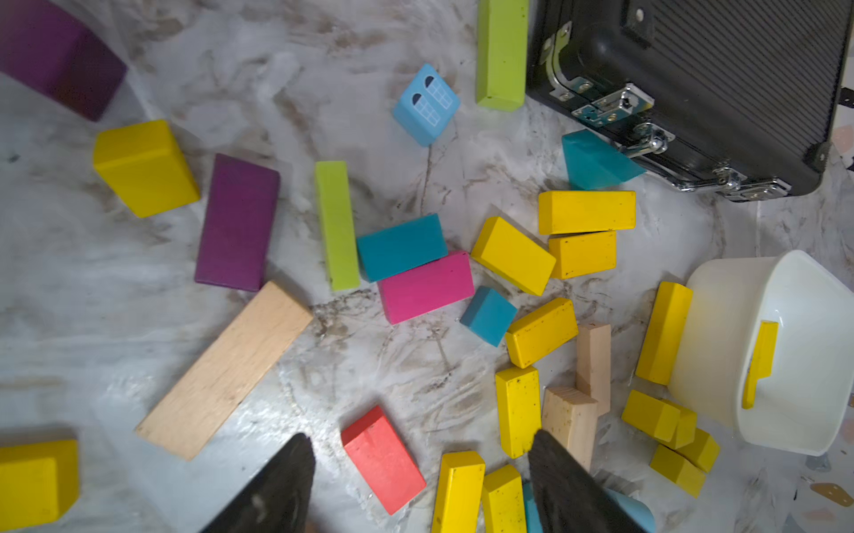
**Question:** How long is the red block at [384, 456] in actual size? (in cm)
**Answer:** 6.2

